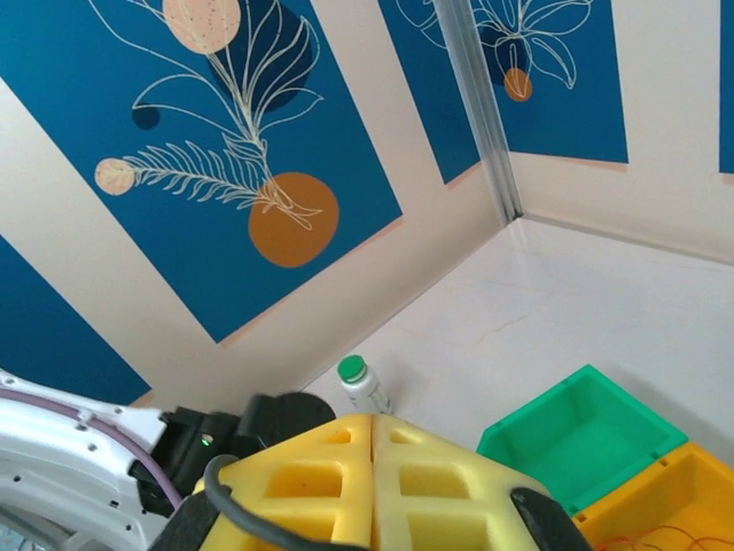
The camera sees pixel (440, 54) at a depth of 0.802 meters.
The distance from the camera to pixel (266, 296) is 0.781 meters.
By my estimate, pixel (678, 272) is 0.649 meters from the camera.
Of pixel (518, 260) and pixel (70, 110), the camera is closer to pixel (70, 110).
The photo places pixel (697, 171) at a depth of 0.608 meters.
